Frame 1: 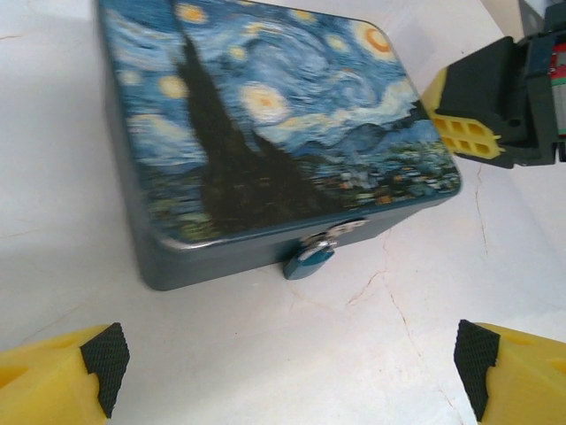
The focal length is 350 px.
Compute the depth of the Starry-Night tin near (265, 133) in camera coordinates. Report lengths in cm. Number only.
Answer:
15.1
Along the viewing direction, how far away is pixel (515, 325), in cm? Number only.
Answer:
27.8
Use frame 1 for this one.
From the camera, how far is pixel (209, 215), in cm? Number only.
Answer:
12.4
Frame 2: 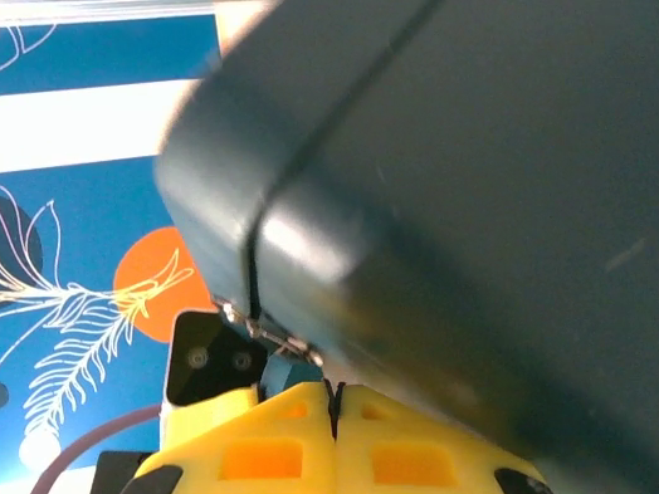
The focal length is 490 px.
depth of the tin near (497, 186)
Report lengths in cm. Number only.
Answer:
6.6
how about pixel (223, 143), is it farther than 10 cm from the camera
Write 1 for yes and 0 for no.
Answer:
0
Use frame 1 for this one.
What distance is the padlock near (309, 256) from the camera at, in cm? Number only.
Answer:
19.0
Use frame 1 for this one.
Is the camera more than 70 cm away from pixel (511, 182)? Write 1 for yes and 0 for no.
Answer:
0
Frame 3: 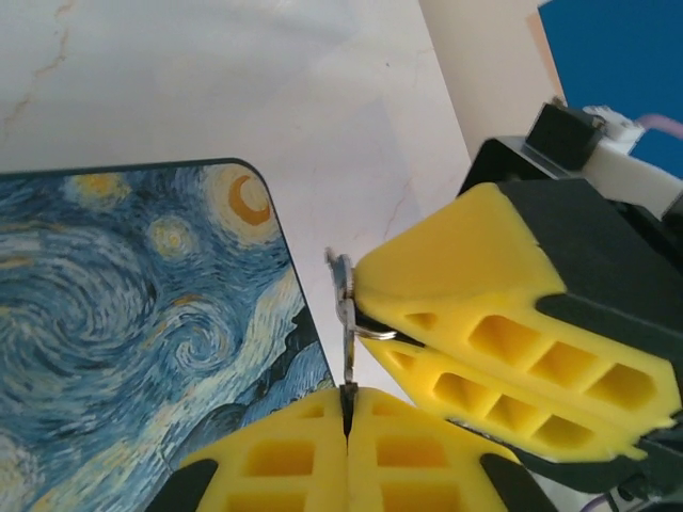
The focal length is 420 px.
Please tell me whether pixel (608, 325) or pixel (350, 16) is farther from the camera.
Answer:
pixel (350, 16)
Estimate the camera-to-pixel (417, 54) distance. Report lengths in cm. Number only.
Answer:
52.2
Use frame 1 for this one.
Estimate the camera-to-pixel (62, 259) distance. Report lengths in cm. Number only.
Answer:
16.4
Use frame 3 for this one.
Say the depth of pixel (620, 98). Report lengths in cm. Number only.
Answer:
50.7
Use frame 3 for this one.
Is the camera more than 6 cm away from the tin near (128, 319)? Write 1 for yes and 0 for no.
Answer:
1
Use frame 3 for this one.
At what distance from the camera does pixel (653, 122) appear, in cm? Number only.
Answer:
49.4
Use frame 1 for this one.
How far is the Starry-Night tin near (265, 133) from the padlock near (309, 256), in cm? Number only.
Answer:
7.4
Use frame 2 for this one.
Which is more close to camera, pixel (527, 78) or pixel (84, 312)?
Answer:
pixel (527, 78)
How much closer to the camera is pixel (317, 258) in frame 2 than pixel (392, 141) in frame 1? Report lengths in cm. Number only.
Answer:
12.1
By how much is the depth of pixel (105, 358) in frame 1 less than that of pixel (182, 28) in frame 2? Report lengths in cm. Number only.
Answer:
63.3
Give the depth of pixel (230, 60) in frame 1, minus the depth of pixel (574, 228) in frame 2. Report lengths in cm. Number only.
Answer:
9.3
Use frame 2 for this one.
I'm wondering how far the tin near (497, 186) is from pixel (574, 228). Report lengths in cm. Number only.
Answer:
1.3
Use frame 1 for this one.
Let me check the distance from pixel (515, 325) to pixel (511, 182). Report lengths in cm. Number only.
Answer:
16.3
